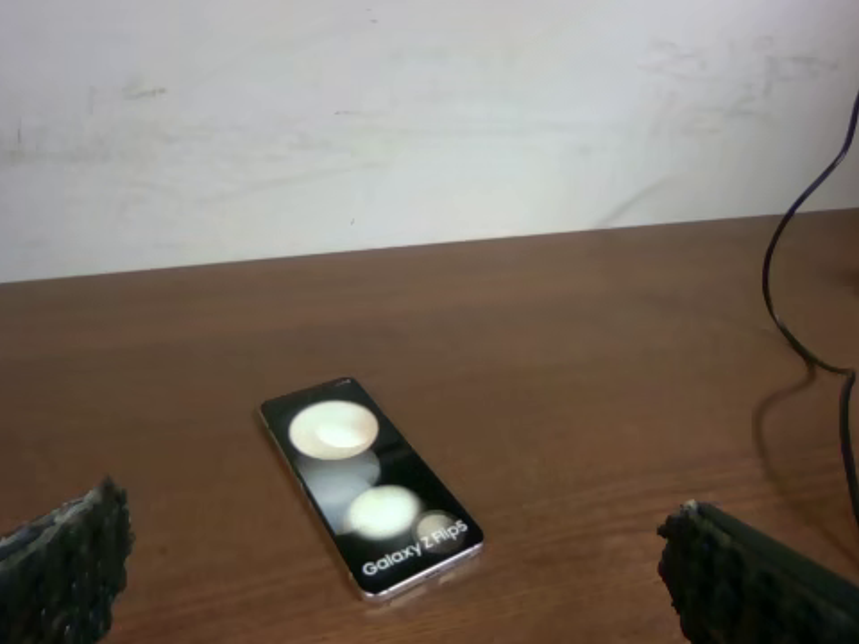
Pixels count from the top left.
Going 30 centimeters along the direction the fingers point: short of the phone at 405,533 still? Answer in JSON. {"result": false}
